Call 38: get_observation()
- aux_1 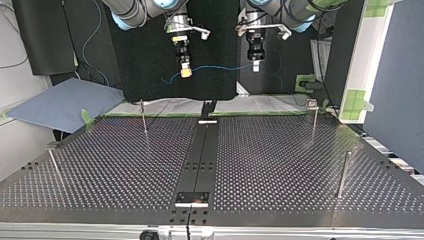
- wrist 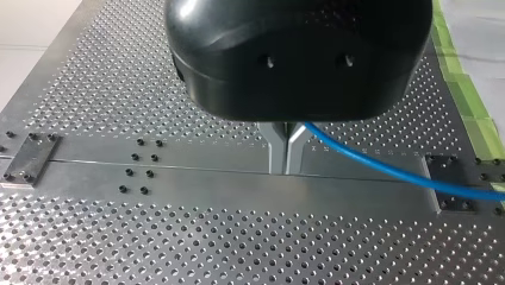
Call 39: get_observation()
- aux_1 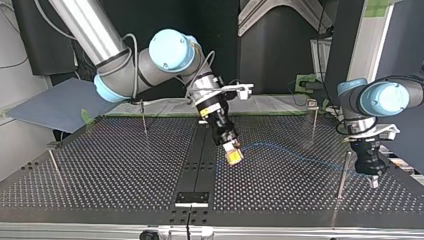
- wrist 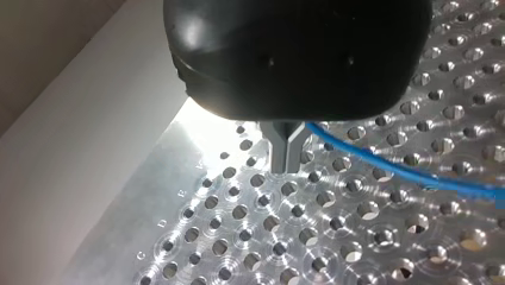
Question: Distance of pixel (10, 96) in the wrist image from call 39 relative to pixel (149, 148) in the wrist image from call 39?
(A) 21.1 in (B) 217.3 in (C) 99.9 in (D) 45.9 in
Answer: D

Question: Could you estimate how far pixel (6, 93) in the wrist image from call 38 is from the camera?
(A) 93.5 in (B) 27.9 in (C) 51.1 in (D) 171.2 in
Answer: B

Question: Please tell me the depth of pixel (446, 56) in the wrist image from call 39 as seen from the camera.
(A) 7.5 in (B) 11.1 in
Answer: A

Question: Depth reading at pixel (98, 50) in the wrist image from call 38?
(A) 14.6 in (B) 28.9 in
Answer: B

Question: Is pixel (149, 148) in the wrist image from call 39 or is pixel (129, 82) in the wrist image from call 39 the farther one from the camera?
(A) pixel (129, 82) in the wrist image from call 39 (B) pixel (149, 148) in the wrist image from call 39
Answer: A

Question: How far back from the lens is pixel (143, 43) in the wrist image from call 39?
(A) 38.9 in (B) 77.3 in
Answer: B

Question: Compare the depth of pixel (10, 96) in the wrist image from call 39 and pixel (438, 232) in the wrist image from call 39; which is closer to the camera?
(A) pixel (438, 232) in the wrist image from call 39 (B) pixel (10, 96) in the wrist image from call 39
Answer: A

